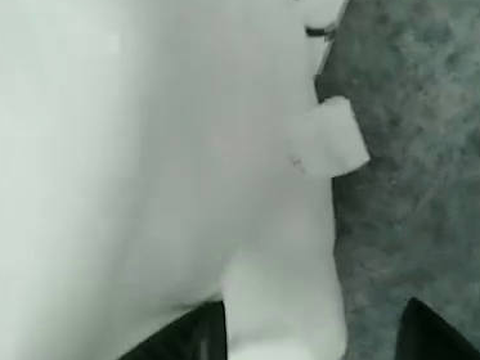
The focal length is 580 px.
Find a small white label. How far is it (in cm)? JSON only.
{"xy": [328, 143], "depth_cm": 13.5}
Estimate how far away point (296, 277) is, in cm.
14.8
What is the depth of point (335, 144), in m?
0.134
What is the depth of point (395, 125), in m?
0.131
